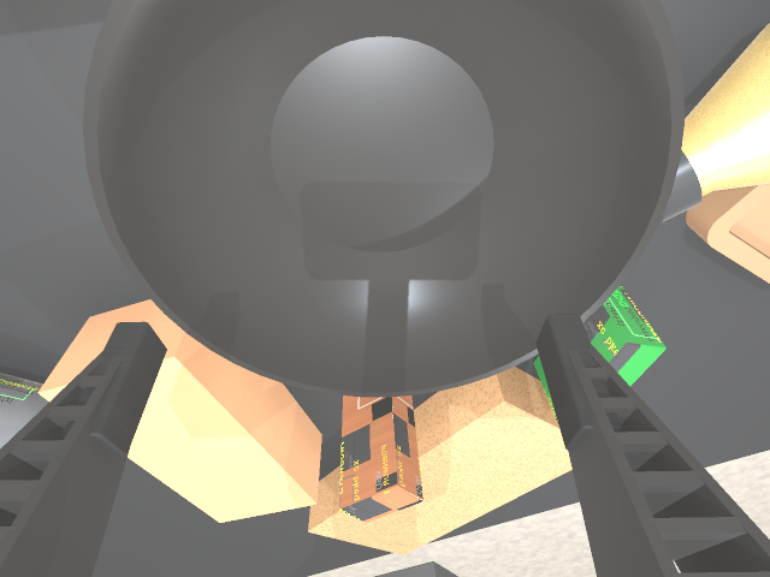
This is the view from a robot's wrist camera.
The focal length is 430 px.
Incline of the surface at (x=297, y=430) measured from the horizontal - 90°
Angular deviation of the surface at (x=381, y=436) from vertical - 0°
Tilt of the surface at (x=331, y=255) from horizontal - 31°
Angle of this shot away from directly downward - 40°
